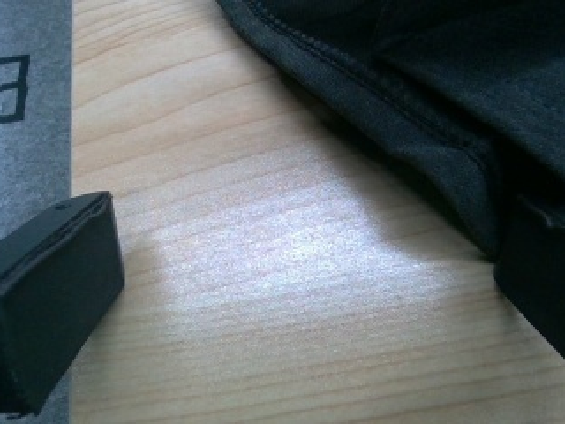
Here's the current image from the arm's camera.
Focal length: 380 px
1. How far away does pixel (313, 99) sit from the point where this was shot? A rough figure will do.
approx. 12cm
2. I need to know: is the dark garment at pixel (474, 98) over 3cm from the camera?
yes
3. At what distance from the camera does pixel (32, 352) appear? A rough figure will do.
approx. 6cm
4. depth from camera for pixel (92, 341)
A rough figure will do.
approx. 10cm
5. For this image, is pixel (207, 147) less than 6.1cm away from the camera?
no
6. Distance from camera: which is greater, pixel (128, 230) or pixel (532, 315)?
pixel (128, 230)
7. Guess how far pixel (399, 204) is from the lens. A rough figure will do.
approx. 11cm
